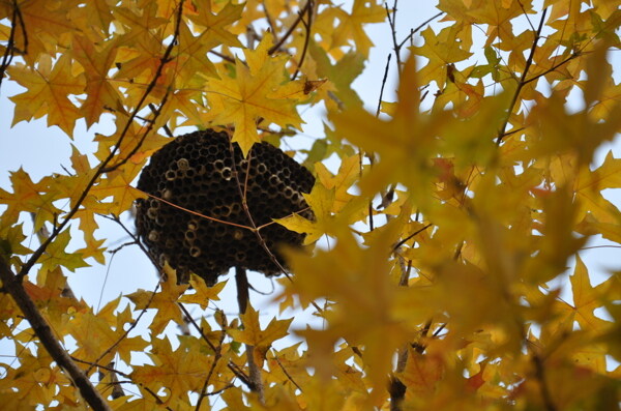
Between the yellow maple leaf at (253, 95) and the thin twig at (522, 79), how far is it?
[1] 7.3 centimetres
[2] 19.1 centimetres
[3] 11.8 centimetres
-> 2
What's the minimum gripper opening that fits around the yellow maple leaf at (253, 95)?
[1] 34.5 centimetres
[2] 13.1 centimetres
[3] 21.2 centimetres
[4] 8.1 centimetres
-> 4
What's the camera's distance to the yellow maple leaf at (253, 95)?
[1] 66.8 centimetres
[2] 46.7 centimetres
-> 1
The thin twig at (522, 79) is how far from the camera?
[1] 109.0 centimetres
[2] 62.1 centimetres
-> 2
